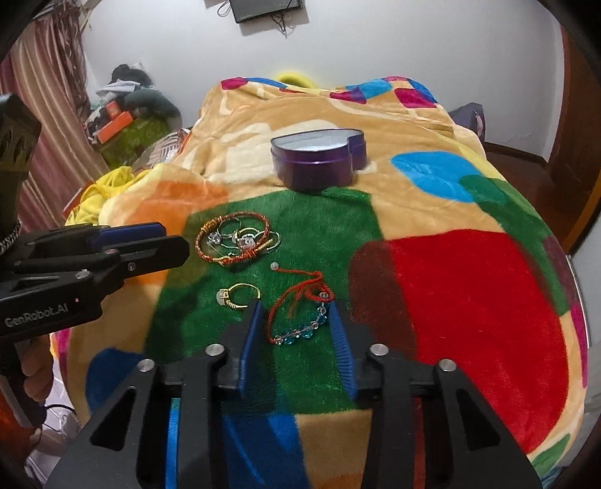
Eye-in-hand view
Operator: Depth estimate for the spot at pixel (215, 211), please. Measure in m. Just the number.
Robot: 0.206
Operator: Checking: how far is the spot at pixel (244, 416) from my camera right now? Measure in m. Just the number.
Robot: 0.082
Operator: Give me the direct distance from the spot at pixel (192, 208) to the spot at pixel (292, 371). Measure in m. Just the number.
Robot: 0.170
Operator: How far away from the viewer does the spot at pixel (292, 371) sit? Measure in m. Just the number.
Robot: 0.098
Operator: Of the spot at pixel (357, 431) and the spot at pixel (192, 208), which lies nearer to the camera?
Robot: spot at pixel (357, 431)
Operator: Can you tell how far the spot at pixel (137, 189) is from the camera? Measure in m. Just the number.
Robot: 0.222
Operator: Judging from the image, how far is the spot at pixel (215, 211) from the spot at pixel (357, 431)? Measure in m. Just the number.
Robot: 0.200
